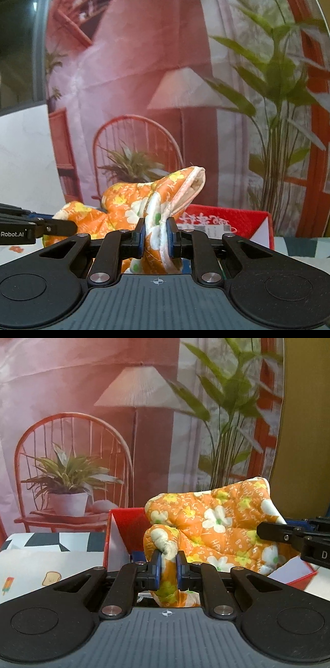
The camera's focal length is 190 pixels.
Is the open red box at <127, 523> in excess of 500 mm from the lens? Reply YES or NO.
NO
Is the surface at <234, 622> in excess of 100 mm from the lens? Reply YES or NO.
NO
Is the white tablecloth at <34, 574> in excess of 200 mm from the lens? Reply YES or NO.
YES
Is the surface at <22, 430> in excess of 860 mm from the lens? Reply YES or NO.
NO
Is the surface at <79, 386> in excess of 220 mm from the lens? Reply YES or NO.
YES
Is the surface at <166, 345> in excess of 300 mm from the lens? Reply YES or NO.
YES
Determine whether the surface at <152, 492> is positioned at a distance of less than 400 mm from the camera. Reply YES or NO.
NO
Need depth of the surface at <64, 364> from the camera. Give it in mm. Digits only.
375
